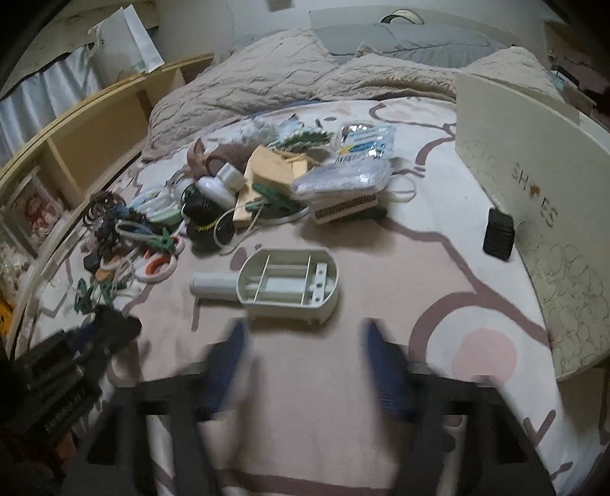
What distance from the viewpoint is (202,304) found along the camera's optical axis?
0.552 ft

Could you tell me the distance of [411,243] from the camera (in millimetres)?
164

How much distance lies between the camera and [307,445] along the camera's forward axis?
9.4 centimetres

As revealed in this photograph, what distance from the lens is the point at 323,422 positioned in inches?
3.99

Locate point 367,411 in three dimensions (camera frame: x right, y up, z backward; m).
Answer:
(0.031, -0.076, -0.100)

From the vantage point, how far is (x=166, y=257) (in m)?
0.211

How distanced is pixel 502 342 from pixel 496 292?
0.121ft

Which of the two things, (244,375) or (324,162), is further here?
(324,162)

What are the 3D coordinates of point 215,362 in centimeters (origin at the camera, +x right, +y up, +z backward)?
(-3.4, -3.7, -7.9)

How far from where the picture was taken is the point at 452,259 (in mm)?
147

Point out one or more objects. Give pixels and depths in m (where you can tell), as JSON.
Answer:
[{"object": "small black cube", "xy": [498, 234], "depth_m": 0.129}, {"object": "cream box marked SHOES", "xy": [534, 198]}, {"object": "beige lint-roller holder", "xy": [290, 281], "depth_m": 0.138}]

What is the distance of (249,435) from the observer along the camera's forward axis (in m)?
0.101

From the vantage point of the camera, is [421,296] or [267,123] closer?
[421,296]

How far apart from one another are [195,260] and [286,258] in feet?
0.360

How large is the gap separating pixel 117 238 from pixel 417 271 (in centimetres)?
32.4

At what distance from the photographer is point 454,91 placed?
0.989ft

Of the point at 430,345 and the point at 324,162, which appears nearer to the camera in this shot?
the point at 430,345

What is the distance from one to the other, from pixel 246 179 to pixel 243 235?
57mm
